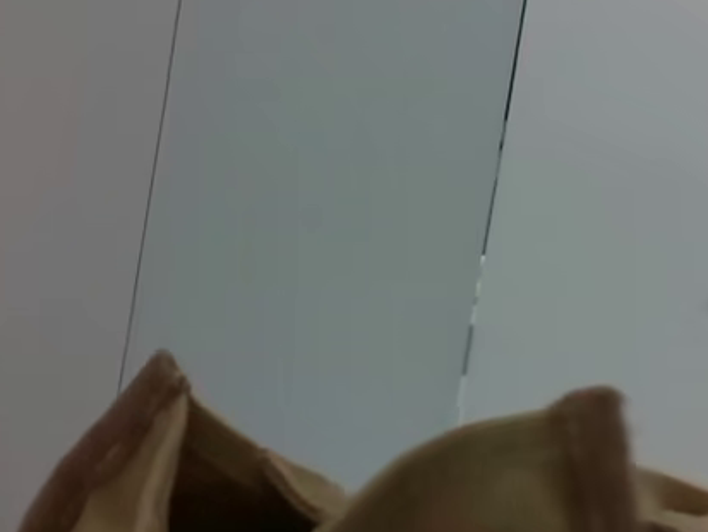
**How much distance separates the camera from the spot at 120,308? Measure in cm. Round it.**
58

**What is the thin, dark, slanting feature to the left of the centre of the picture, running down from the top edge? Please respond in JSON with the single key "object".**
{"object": "seam between two panels"}

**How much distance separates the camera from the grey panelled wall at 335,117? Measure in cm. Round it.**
72

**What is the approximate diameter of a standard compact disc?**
A standard compact disc is approximately 12 centimetres in diameter.

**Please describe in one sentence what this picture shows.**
The picture shows blurry tan and brown shapes along the bottom edge, in front of a smooth, pale grey surface divided into panels by two slanting dark seams.

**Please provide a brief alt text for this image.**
Pale grey panels behind blurry tan shapes

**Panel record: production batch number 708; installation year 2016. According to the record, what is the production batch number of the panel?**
The production batch number of the panel is 708.

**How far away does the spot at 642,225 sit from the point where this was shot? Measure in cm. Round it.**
87

